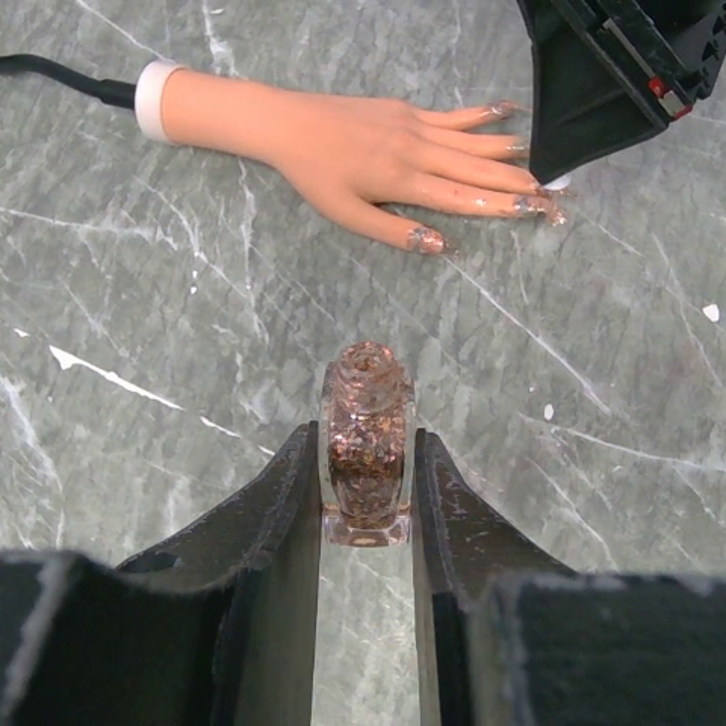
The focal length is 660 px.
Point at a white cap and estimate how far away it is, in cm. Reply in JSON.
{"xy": [161, 68], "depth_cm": 39.5}
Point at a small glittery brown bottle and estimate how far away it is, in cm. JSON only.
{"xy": [365, 407], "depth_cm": 13.6}
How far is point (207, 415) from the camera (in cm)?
38.6
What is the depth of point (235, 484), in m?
0.374
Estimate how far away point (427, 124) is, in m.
0.388
